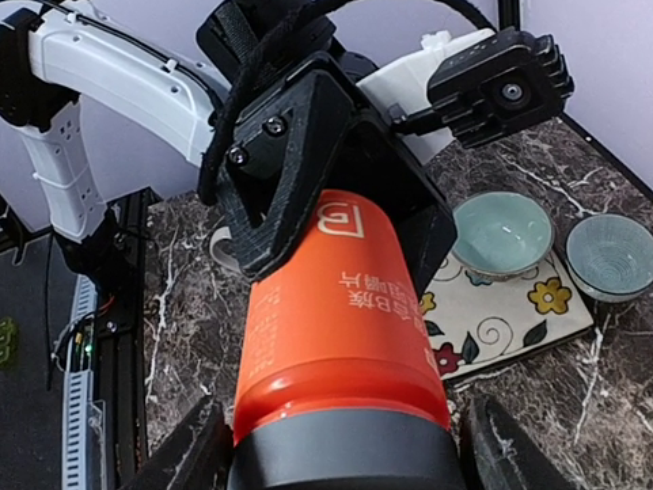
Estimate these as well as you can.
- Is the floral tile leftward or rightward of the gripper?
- right
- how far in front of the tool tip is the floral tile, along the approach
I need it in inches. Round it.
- ~12 inches
